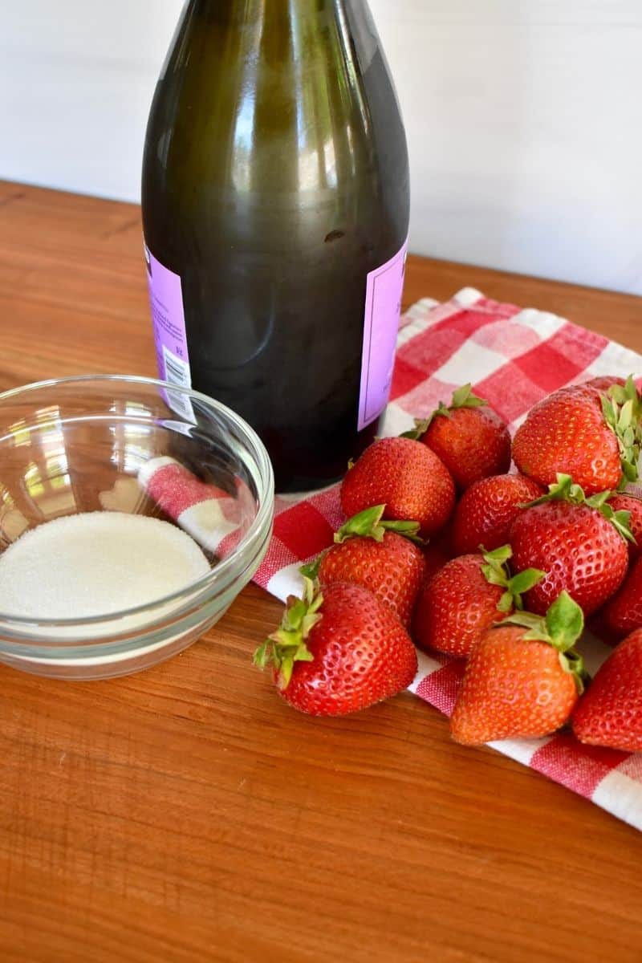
[INFO] the green strawberry calyx at 365,530 depth (from camera) (centimeters): 43.8
[INFO] the barcode on label at 179,379 vs the strawberry at 337,650 nearer: strawberry
[INFO] distance from camera to the purple label at 380,335 (centimeters): 47.3
